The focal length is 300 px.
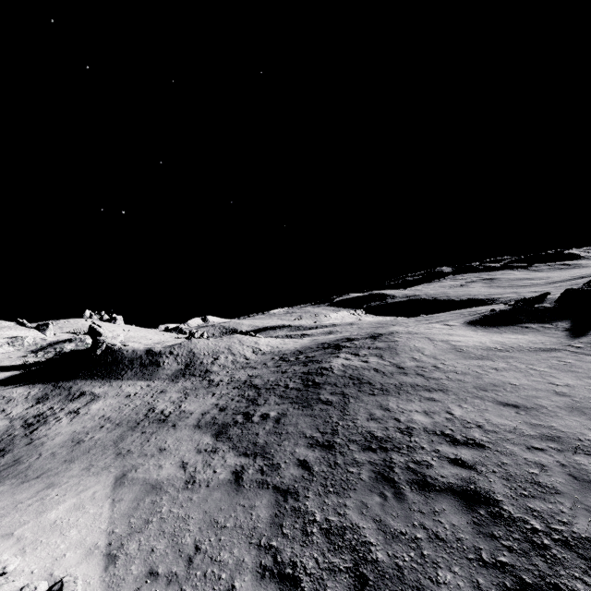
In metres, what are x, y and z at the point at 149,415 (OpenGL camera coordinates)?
(-8.30, -6.78, -16.77)

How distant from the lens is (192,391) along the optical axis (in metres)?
20.5

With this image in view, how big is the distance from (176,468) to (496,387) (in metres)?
12.0

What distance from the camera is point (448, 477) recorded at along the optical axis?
22.8 feet

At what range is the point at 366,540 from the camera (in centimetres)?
575

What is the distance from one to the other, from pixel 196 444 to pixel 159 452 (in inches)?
53.1

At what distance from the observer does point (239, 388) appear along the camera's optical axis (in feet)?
60.9

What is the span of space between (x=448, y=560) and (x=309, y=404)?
26.0 feet

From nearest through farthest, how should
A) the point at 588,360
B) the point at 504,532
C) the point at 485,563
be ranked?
1. the point at 485,563
2. the point at 504,532
3. the point at 588,360

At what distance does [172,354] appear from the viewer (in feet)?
103

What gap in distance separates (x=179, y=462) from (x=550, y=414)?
470 inches

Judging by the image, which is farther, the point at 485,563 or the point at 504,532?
the point at 504,532

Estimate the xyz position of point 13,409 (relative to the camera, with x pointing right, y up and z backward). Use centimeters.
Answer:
(-2212, -894, -2317)

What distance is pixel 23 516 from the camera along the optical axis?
784 cm

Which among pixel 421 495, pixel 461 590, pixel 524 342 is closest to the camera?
pixel 461 590

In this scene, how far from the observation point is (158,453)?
35.8ft

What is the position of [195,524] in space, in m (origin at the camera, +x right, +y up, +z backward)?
(-2.37, -5.40, -6.98)

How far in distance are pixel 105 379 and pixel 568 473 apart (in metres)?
32.0

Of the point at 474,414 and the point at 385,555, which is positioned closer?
the point at 385,555

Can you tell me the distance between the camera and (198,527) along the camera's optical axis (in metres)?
6.85

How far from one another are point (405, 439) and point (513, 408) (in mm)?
4017

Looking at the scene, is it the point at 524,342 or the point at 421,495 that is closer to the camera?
the point at 421,495

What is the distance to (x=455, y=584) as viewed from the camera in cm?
469
